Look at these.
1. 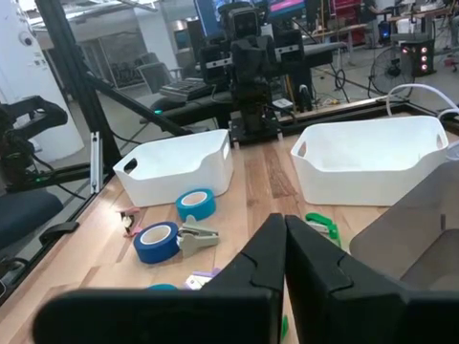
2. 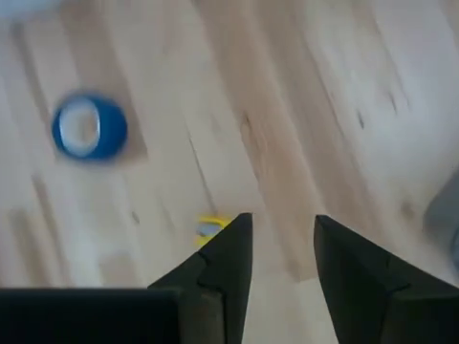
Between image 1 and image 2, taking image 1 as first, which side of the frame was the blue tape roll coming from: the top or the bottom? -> The bottom.
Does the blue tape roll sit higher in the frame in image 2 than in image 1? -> Yes.
